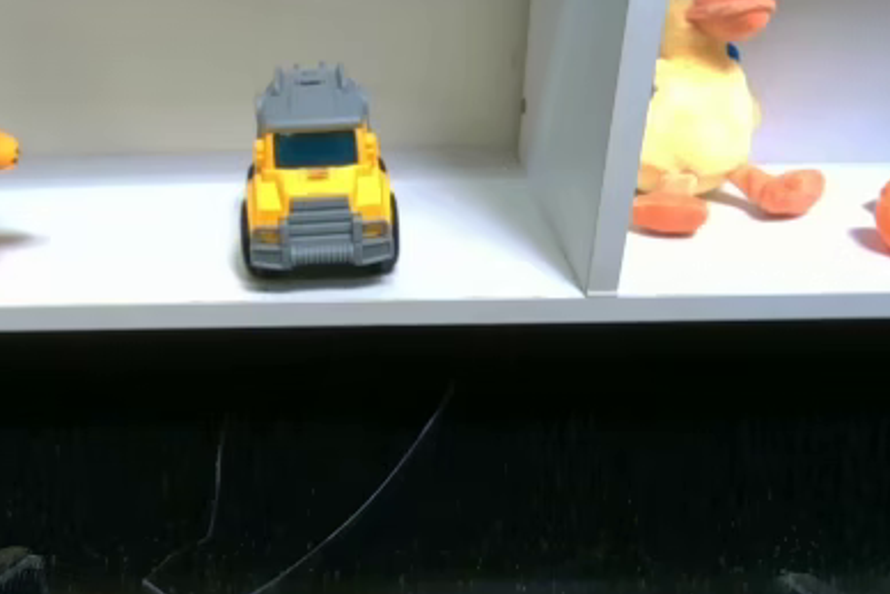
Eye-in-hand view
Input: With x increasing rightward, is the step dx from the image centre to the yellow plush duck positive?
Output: yes
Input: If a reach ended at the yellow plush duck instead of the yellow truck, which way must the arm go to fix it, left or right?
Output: left
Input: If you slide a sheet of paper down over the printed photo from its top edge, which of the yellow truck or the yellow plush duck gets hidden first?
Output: the yellow plush duck
